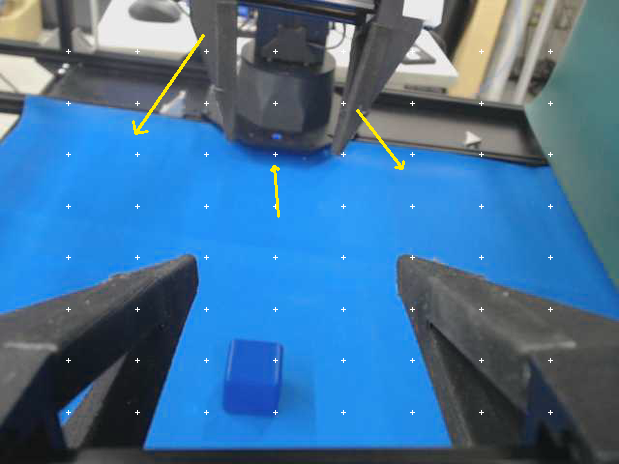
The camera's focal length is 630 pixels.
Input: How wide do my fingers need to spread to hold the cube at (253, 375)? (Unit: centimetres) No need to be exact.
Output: 4
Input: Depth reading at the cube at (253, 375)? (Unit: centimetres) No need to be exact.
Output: 44
